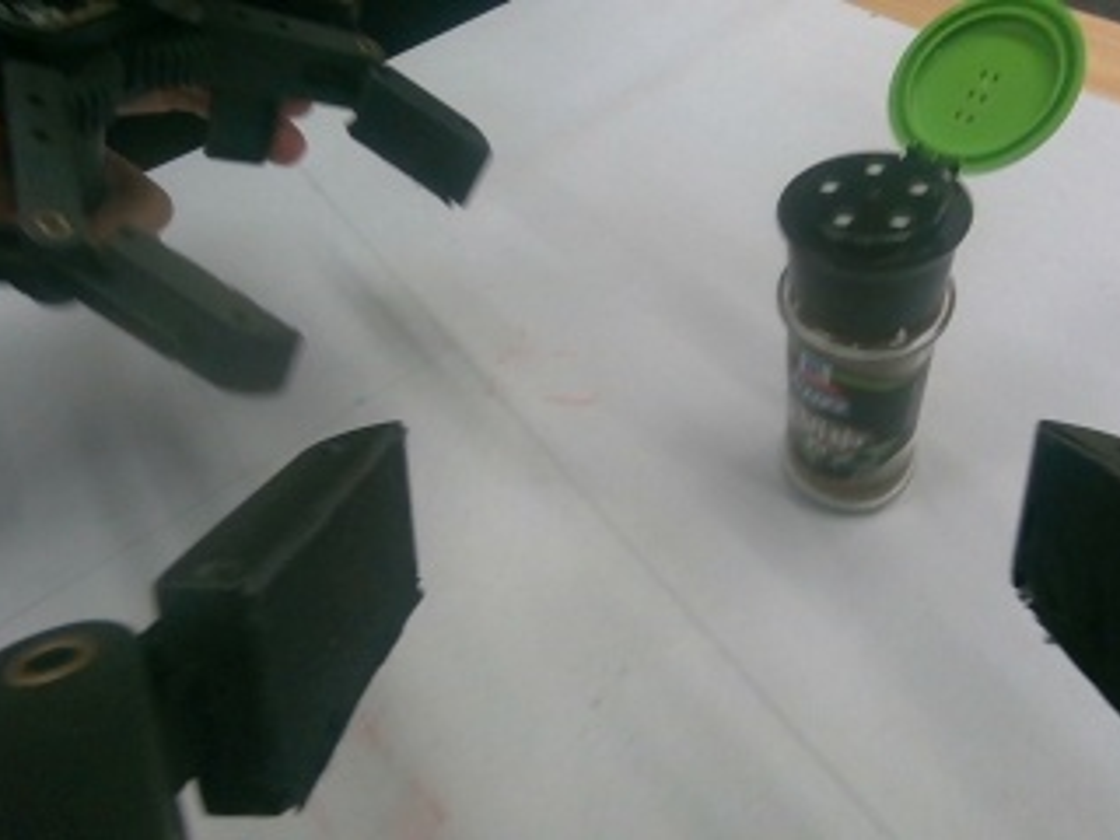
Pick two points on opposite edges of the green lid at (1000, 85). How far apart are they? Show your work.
True size: about 3.9 cm
Edge pixels: (894, 85), (1079, 85)
Apparent size = 1079 - 894 = 185 px
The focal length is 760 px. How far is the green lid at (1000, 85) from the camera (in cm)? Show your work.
Depth = focal length * true size / apparent size = 760 * 3.9 / 185 = 16.0 cm
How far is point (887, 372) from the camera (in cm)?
18.1
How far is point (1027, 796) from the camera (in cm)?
18.4
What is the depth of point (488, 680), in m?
0.222
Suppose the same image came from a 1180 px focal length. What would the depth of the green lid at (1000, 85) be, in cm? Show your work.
Depth = focal length * true size / apparent size = 1180 * 3.9 / 185 = 24.9 cm
